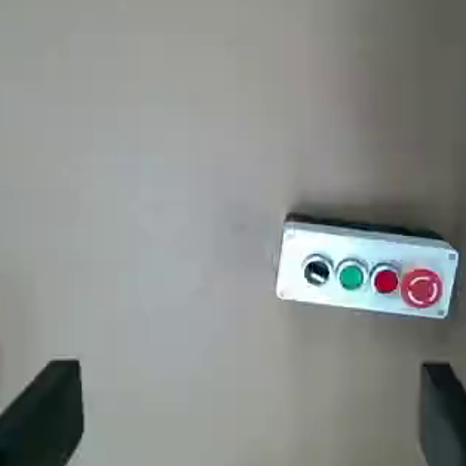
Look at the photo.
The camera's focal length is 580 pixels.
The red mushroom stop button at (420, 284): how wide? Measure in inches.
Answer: Approx. 1.5 inches.
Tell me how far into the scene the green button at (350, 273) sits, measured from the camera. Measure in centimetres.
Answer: Approx. 54.9 centimetres.
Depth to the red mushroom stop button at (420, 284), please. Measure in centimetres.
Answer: Approx. 54.1 centimetres.
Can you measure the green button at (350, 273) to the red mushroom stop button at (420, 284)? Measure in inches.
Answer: Approx. 2.6 inches.
